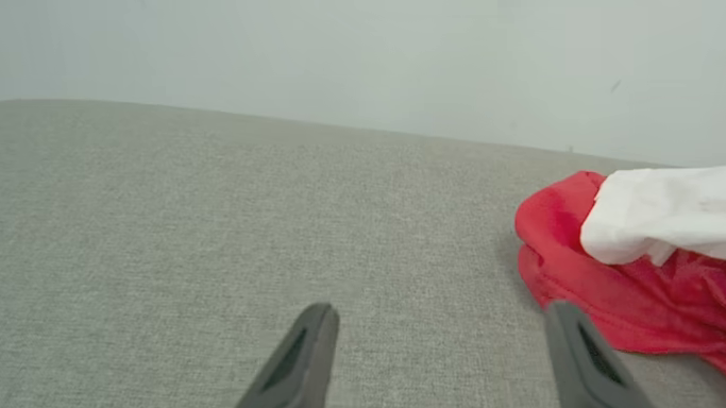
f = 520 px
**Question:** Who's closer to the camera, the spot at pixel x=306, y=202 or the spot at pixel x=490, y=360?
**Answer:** the spot at pixel x=490, y=360

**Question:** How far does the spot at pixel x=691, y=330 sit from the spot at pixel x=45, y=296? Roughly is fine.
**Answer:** 27cm

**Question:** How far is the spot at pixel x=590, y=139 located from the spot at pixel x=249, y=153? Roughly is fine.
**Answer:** 51cm

